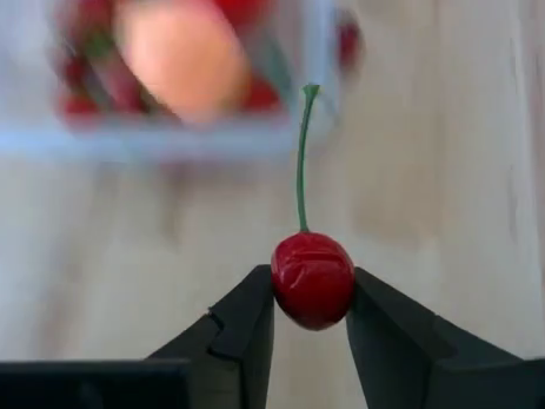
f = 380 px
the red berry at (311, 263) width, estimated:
2 centimetres
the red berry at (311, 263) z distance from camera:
9 centimetres
